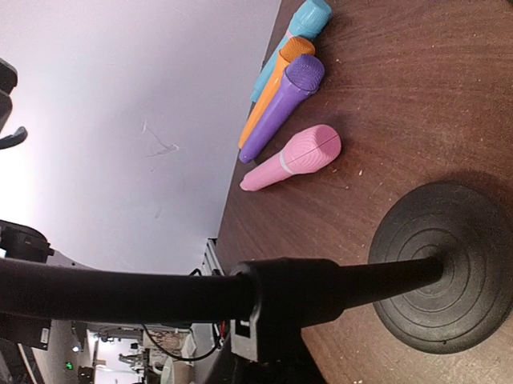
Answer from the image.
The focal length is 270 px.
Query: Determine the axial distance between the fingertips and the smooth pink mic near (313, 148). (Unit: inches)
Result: Approximately 7.3 in.
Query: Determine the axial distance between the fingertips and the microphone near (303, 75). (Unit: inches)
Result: Approximately 10.6 in.
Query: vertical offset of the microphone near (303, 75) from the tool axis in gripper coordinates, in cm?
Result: 9.1 cm up.
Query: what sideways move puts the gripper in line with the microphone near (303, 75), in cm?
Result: 4.9 cm to the right.
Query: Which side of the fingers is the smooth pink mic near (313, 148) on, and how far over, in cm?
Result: 4.8 cm to the right.
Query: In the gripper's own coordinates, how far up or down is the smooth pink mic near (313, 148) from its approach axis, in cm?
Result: 2.2 cm up.
